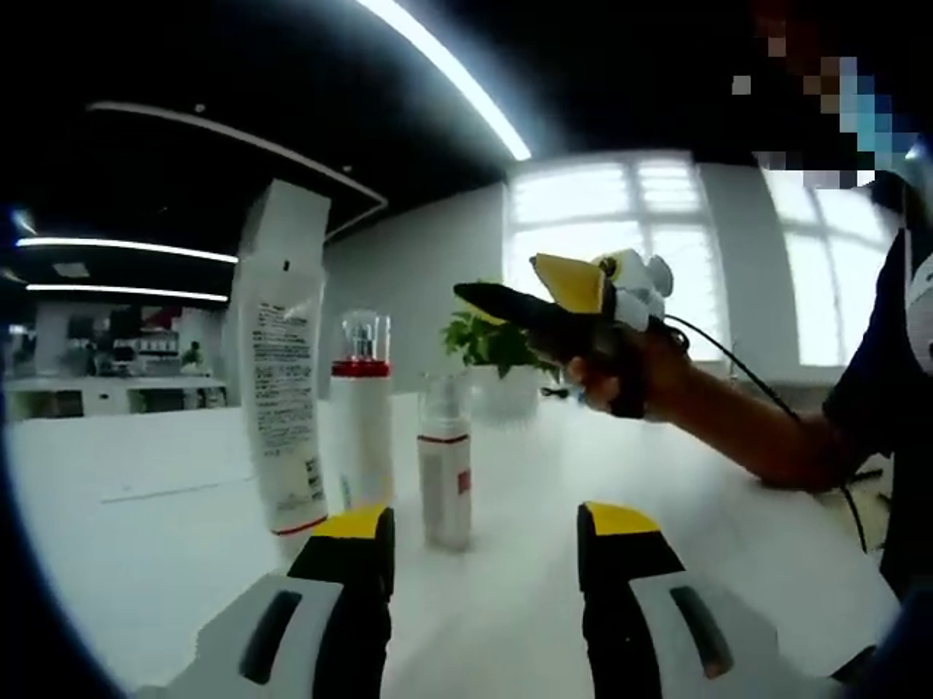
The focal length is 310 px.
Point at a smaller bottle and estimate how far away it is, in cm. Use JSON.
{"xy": [445, 476], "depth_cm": 18.2}
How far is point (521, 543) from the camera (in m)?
0.199
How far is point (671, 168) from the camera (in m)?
1.785
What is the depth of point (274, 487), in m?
0.130
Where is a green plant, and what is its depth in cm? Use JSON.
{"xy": [484, 342], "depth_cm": 79.4}
